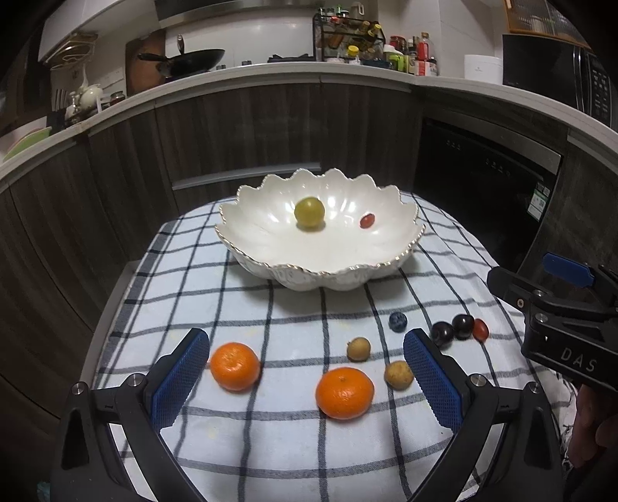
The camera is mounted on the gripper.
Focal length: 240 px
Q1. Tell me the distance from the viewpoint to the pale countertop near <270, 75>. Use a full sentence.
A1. The pale countertop near <270, 75> lies at roughly 0.599 m from the camera.

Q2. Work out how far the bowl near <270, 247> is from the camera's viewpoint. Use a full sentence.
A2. Looking through the camera, the bowl near <270, 247> is about 0.349 m away.

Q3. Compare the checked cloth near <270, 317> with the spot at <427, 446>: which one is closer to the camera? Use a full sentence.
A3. Between the spot at <427, 446> and the checked cloth near <270, 317>, the nearer to the camera turns out to be the spot at <427, 446>.

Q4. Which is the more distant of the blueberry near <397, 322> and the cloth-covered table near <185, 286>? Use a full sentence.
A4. Between the cloth-covered table near <185, 286> and the blueberry near <397, 322>, the one that lies farther from the camera is the cloth-covered table.

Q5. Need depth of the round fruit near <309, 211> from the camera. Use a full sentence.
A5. From where the picture was taken, the round fruit near <309, 211> is about 0.364 m away.

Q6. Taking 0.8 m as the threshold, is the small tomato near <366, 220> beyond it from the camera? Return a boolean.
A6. False

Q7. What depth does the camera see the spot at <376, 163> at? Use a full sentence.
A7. The depth of the spot at <376, 163> is 0.867 m.

